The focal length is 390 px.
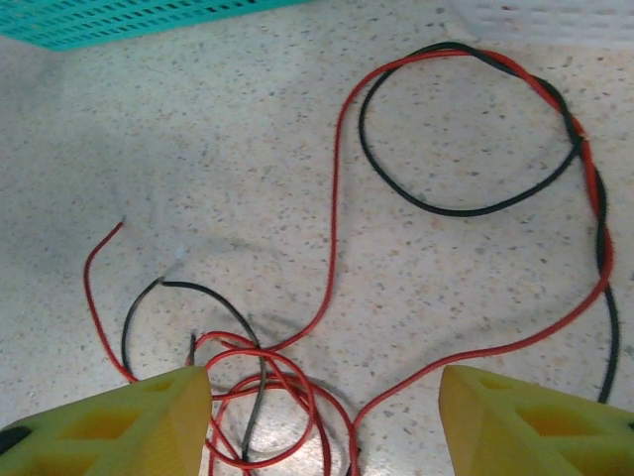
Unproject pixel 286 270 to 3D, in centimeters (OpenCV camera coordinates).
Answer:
(-1.9, 1.7, 23.2)

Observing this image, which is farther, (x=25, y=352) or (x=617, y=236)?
(x=25, y=352)

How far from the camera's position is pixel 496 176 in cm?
19.1

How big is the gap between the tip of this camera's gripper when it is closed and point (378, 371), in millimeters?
119

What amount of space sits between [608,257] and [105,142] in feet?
1.133

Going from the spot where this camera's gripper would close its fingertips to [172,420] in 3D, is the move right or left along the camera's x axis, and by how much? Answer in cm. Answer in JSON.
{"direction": "left", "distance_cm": 2.9}

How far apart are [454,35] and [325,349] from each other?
0.185 m

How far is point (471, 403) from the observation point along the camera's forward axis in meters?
0.076

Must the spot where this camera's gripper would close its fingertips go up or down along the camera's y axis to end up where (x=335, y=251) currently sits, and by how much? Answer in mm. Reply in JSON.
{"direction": "up", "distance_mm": 29}

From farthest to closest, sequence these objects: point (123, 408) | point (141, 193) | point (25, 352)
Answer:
point (25, 352) > point (141, 193) > point (123, 408)

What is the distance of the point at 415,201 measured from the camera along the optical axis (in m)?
0.203

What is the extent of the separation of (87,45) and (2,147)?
0.145 metres

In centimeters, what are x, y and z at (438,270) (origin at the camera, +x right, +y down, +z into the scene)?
(6.1, 1.4, 19.7)

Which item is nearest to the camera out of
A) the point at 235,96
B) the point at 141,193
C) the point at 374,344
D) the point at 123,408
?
the point at 123,408

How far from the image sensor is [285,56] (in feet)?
0.824

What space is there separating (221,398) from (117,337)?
10.5 centimetres

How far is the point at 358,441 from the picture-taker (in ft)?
0.666

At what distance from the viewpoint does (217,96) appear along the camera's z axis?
271mm

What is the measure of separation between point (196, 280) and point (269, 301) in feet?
0.193

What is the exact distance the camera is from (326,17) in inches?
9.51

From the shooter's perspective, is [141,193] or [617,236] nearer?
[617,236]

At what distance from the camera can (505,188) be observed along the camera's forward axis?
0.618 ft

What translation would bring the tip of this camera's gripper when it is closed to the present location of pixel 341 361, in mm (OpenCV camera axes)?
(11, 31, 119)

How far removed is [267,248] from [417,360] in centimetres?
10.8

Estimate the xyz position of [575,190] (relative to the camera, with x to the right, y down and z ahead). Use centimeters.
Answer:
(11.8, -2.3, 17.6)

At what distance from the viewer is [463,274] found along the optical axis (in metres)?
0.192

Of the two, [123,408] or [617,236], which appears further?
[617,236]
